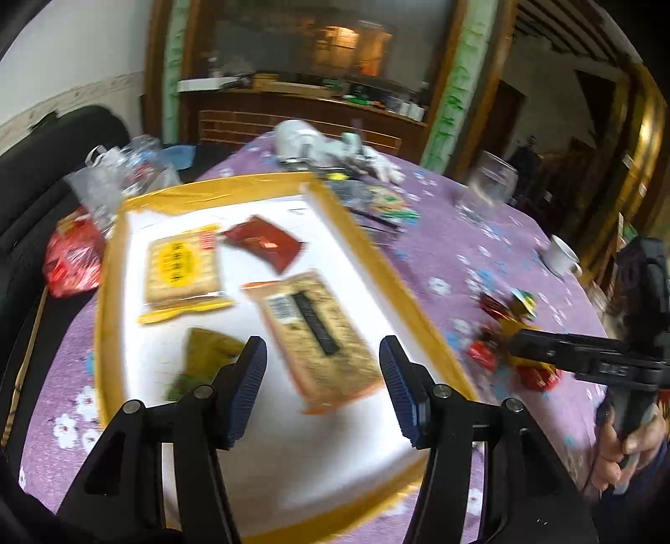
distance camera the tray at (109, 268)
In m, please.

0.168 meters.

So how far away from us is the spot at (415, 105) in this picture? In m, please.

0.940 meters.

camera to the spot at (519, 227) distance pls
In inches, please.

20.7 inches.

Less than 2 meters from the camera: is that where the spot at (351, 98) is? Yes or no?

Yes.

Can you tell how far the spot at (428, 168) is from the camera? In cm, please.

128.5 centimeters.

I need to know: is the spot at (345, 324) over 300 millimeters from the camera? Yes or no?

No.

